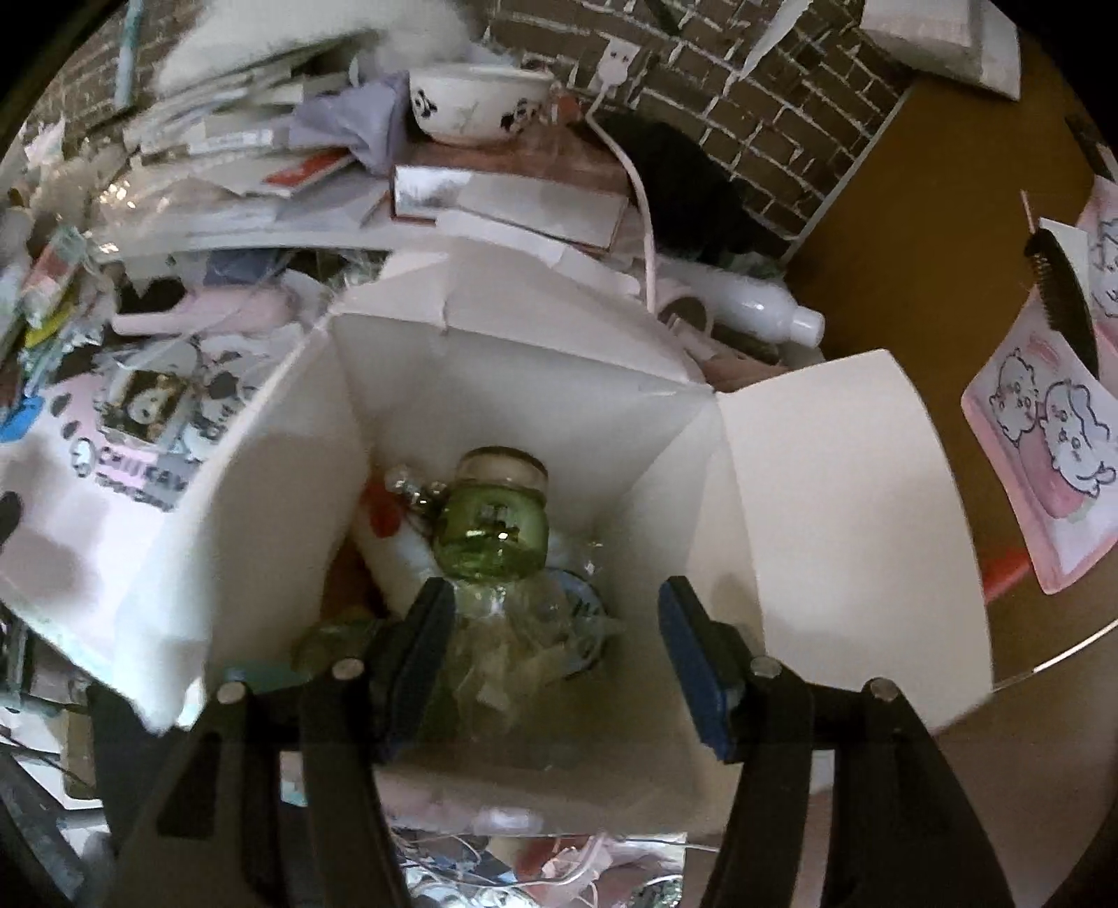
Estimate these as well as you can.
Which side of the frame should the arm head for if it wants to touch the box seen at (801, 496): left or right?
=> right
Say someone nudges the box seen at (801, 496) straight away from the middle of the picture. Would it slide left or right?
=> right
